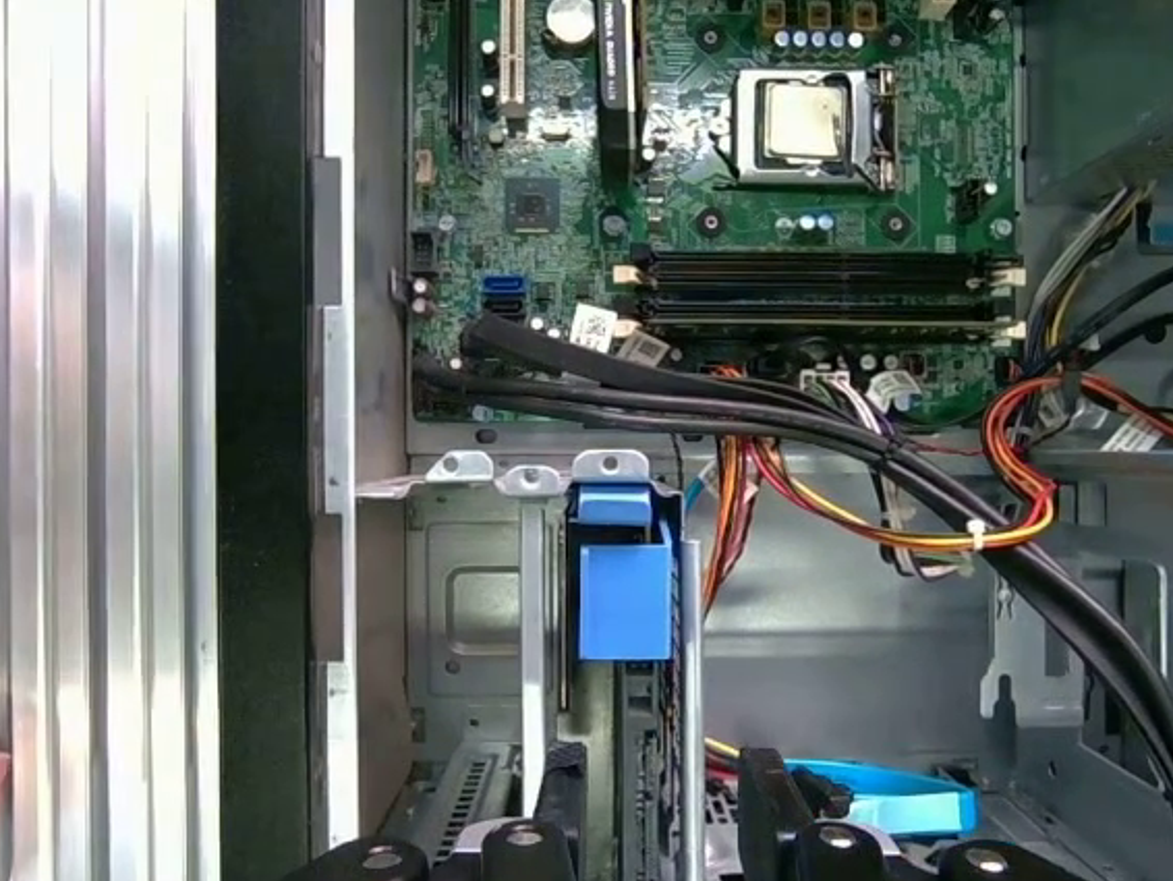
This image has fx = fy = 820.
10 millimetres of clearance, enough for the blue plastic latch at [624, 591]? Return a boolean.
false
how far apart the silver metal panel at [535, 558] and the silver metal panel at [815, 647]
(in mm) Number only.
196
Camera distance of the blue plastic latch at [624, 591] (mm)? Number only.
187
